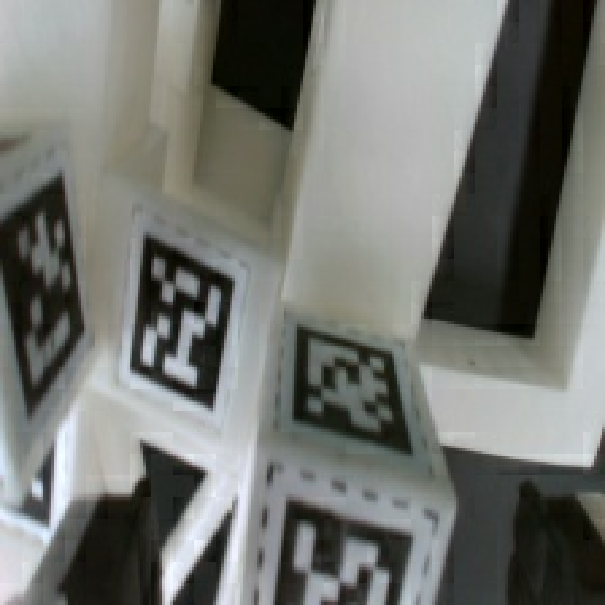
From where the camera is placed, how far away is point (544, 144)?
187mm

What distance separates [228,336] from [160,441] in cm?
2.5

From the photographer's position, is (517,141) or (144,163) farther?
(517,141)

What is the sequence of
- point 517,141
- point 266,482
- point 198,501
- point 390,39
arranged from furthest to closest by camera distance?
point 517,141 > point 198,501 > point 390,39 > point 266,482

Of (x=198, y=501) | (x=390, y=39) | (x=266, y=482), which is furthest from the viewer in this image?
(x=198, y=501)

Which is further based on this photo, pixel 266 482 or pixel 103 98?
pixel 103 98

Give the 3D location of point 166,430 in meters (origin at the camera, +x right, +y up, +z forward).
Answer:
(-0.035, -0.019, 0.106)

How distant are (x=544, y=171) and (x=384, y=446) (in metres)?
0.157

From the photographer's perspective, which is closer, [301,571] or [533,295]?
[301,571]

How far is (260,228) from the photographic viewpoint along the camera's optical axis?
0.622 feet

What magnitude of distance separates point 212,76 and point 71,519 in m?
0.135

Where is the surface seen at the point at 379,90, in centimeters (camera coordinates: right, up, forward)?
(1.5, 2.4, 8.8)

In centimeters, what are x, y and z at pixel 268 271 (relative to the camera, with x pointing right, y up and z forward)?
(-0.9, 0.3, 9.7)

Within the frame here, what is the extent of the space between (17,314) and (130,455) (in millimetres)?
49

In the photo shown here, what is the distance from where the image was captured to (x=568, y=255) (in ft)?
0.607

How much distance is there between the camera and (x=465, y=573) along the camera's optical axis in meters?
0.239

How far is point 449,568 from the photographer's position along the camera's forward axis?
23.9 cm

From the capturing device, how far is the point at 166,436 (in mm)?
107

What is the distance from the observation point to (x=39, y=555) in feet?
0.372

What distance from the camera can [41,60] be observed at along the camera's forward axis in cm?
8.6

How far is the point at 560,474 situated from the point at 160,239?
0.723ft

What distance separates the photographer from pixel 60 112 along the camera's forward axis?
88 mm
